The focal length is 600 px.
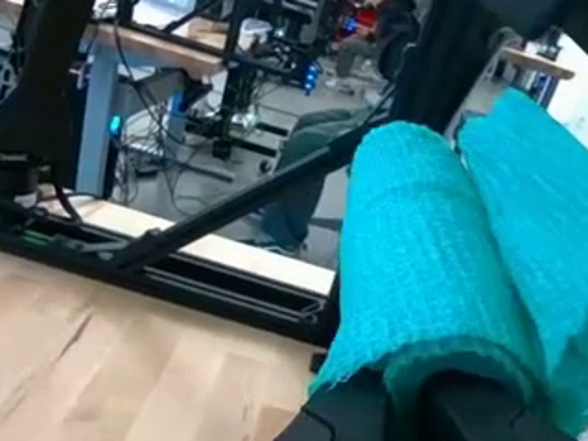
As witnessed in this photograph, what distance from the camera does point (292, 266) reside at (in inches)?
28.14

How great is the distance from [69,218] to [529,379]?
628 millimetres

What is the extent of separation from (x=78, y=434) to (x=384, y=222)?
1.236 feet

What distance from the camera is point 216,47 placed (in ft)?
7.160

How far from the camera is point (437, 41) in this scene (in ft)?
1.541

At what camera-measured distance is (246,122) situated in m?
3.514

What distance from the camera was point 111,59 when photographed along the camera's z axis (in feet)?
7.114

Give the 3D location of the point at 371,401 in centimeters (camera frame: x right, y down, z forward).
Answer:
(1.0, 2.3, 7.5)

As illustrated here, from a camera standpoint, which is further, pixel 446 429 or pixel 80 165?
pixel 80 165

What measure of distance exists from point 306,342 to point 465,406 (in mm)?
532

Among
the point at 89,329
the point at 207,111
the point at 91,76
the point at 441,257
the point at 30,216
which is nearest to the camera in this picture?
the point at 441,257

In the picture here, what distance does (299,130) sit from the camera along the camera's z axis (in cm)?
240.0

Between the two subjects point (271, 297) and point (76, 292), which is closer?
point (76, 292)

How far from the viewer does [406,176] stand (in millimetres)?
127

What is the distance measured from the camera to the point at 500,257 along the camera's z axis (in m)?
0.112

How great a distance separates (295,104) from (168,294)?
3222 millimetres

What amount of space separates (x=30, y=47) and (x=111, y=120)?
1870 mm

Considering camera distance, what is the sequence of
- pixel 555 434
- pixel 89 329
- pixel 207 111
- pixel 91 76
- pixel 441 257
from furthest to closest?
pixel 207 111 → pixel 91 76 → pixel 89 329 → pixel 441 257 → pixel 555 434

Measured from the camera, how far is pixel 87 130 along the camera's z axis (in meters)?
2.294

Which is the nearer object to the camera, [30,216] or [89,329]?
[89,329]

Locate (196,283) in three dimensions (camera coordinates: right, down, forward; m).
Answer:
(-0.098, 0.065, 0.613)

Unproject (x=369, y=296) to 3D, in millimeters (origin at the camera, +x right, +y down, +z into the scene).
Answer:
(13, 13, 98)

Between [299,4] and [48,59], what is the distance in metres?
2.327
